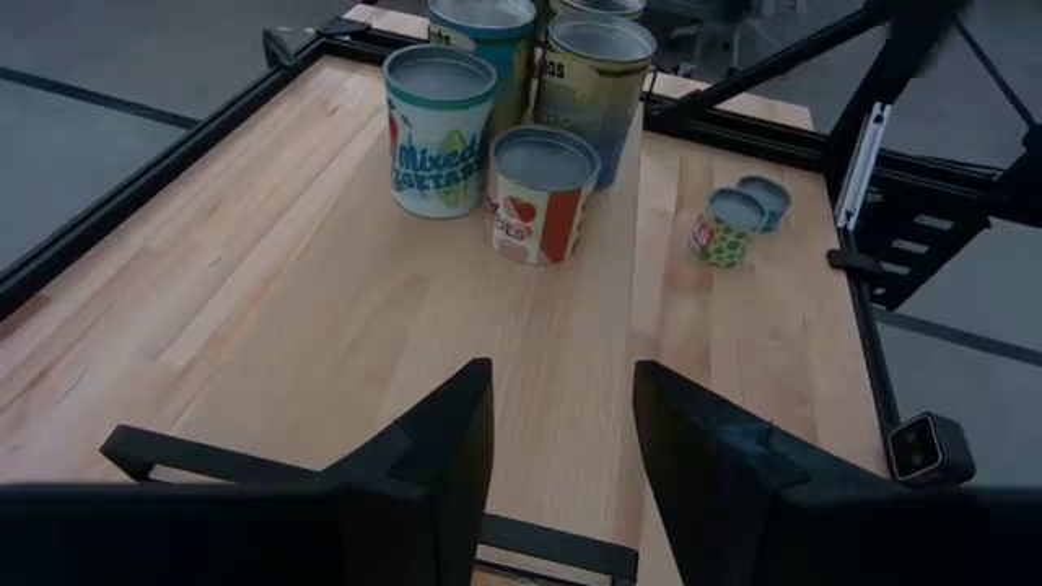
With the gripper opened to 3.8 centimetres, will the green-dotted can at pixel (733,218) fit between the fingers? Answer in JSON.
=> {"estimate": false}
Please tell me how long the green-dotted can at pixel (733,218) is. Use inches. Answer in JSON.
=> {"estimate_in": 3.3}
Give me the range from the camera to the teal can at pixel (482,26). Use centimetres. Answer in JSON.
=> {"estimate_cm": 30.8}
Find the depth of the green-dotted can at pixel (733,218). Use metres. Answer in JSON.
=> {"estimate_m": 0.531}
